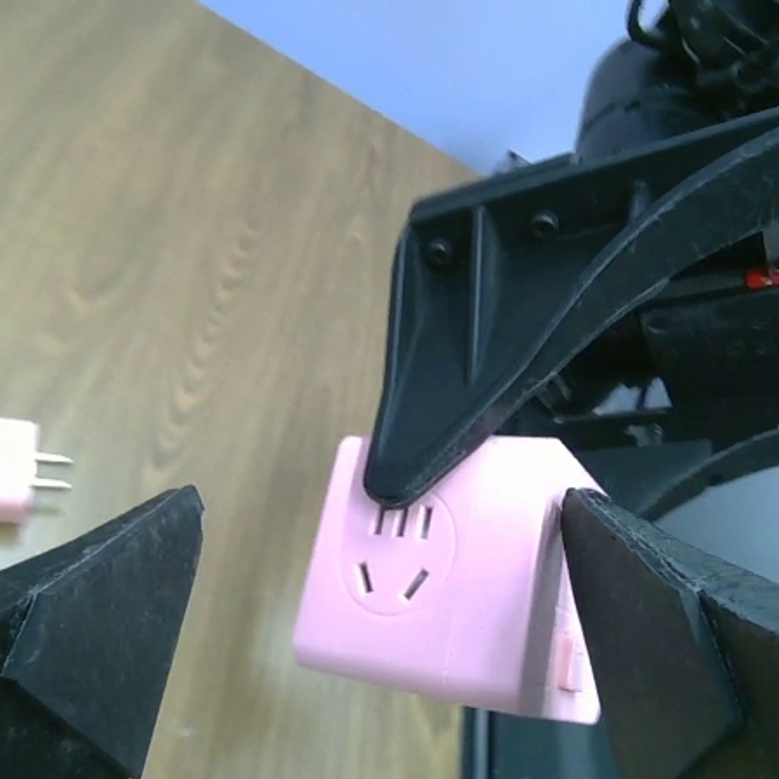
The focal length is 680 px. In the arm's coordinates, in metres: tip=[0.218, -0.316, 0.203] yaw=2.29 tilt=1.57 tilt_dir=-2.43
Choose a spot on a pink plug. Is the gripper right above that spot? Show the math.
Pink plug: at (439, 597)
Where the gripper would land: (360, 521)
Gap right in the image ≈ 0.015 m
Gap up in the image ≈ -0.019 m
Image right, in the arm's axes = (cos(yaw), sin(yaw)) = (cos(2.29), sin(2.29)) = (-0.659, 0.752)
Image up, in the arm's axes = (-sin(yaw), cos(yaw)) = (-0.752, -0.659)
Move = gap right × image right + gap up × image up = 0.015 × (-0.659, 0.752) + (-0.019) × (-0.752, -0.659) = (0.004, 0.024) m
Goal = tip + move = (0.218, -0.316) + (0.004, 0.024) = (0.222, -0.292) m
Length of the move = √(0.004² + 0.024²) = 0.024 m
Lined up (within 0.02 m)? 0.024 ≥ 0.02, so no
